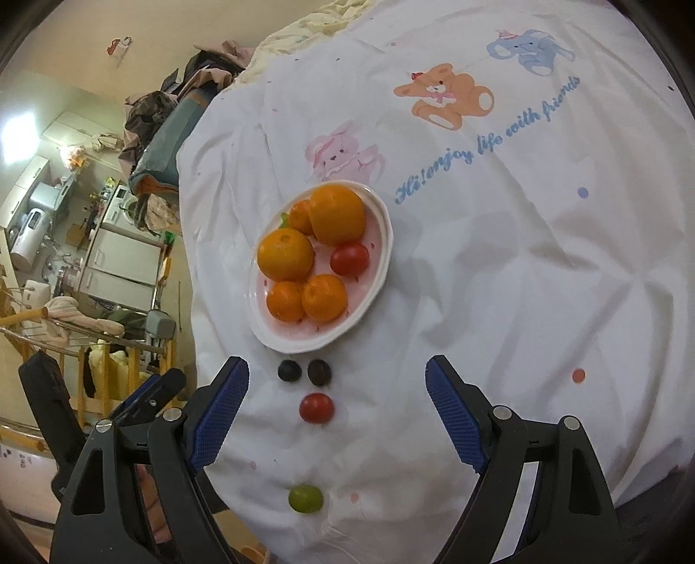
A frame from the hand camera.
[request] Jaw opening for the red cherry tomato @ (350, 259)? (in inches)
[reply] The red cherry tomato @ (350, 259): about 1.5 inches.
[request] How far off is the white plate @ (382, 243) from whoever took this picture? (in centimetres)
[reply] The white plate @ (382, 243) sits about 23.5 centimetres away.
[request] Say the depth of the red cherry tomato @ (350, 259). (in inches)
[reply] Estimated at 9.7 inches.
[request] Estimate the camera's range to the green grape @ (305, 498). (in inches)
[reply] I'd say 7.3 inches.
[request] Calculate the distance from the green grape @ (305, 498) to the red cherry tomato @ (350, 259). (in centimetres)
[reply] I'd say 22.7 centimetres.
